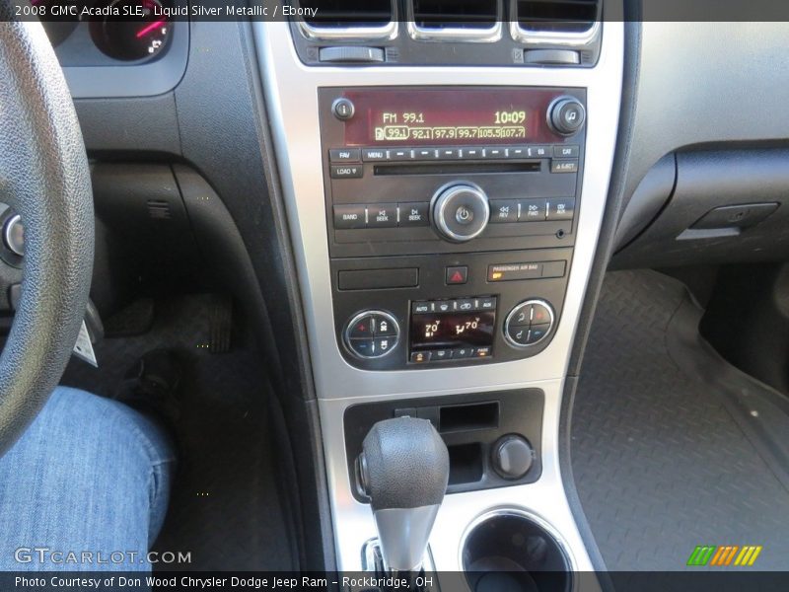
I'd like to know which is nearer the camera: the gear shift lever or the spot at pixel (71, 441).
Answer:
gear shift lever
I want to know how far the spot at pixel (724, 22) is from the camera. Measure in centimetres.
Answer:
78.3
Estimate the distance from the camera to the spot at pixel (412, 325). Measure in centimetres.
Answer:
78.9
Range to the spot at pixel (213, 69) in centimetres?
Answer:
71.4
